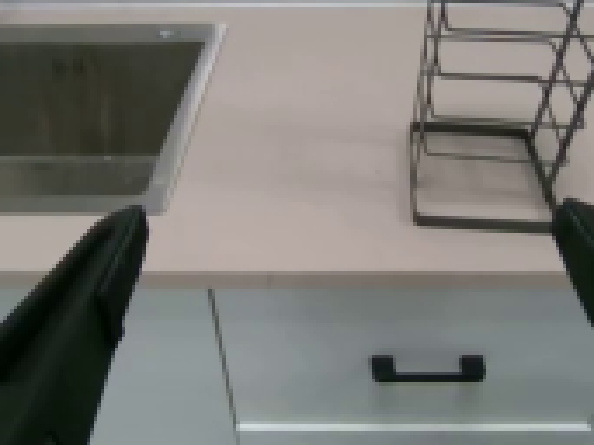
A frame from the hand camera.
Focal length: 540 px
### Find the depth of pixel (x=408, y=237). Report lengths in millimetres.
426

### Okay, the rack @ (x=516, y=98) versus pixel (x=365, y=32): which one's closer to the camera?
rack @ (x=516, y=98)

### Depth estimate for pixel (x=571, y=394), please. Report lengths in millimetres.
516

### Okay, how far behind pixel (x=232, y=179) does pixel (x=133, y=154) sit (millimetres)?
335

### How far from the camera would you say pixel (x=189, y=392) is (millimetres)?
520

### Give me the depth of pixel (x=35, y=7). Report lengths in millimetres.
870

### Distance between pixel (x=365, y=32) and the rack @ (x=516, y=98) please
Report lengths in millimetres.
246

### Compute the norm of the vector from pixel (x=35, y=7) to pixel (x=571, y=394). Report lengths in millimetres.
912

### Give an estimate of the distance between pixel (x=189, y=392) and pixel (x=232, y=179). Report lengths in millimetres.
211

